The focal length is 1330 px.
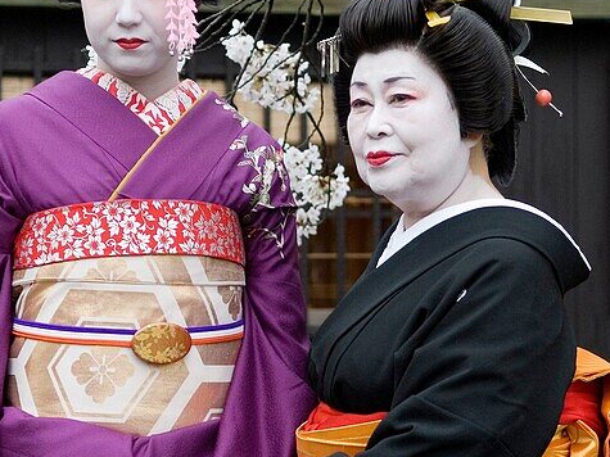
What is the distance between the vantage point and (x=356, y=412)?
2196 millimetres

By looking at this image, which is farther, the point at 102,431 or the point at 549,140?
the point at 549,140

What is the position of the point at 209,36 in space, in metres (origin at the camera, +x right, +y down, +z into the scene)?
(-0.26, -0.52, 3.57)

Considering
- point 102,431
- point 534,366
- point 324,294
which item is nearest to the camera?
point 534,366

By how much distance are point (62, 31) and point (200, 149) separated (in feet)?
12.4

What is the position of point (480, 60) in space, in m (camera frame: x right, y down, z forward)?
(0.28, -0.27, 2.15)

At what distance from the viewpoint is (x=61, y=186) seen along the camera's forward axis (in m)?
2.42

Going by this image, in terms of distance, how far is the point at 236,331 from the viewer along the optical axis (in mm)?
2524

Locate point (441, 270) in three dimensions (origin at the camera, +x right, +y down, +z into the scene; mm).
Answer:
(217, 66, 2122)

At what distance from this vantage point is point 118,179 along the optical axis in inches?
95.9

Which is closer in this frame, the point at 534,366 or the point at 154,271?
the point at 534,366

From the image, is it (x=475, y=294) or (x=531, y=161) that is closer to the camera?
(x=475, y=294)

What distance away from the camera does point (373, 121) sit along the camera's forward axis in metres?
2.18

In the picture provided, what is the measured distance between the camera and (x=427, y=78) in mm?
2155

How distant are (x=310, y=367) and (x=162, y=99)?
0.61 metres

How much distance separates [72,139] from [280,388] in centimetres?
61

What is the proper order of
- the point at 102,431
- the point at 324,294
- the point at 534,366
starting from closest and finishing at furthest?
the point at 534,366, the point at 102,431, the point at 324,294

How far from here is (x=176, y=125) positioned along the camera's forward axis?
99.1 inches

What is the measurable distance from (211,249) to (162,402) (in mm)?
295

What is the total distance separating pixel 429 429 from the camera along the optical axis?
1.98m

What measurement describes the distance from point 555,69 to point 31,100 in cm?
451

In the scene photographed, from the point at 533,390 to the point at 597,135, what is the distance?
4887 millimetres

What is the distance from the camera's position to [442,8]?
2.15 metres
